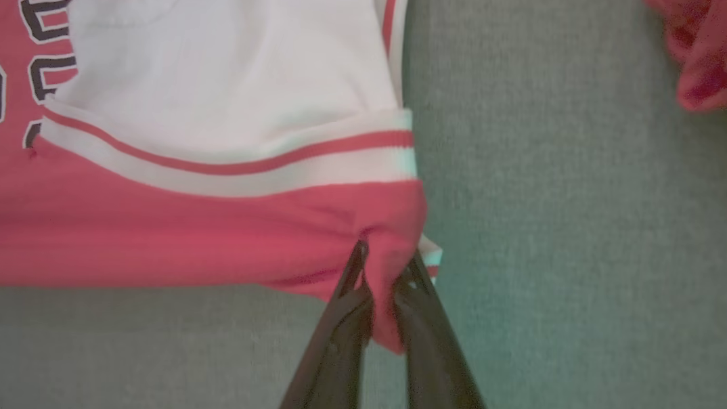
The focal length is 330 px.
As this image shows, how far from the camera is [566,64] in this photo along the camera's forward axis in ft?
0.411

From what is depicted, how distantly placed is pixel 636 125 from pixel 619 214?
0.112ft

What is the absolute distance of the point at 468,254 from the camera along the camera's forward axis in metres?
0.132

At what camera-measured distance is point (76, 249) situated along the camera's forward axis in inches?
5.81

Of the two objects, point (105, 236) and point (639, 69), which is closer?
point (639, 69)

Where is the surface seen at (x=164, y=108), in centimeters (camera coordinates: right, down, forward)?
(-8.1, -3.9, 14.1)

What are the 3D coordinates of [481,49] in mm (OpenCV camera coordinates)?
(47, -61, 132)

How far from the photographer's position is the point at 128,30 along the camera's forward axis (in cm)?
15.1

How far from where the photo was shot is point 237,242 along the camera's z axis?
131 millimetres

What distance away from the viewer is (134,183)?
13.5 centimetres

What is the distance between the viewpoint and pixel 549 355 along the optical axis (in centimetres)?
12.7

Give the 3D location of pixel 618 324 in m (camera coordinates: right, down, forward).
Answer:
(0.099, 0.047, 0.121)

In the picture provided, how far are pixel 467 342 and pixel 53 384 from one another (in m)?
0.234

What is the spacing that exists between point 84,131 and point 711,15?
0.227 metres

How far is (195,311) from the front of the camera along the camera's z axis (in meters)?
0.160

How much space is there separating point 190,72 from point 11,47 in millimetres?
112

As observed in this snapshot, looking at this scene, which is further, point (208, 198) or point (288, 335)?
point (288, 335)

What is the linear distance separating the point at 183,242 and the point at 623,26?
0.191 meters

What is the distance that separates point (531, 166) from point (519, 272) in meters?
0.042

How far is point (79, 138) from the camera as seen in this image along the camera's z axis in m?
0.146
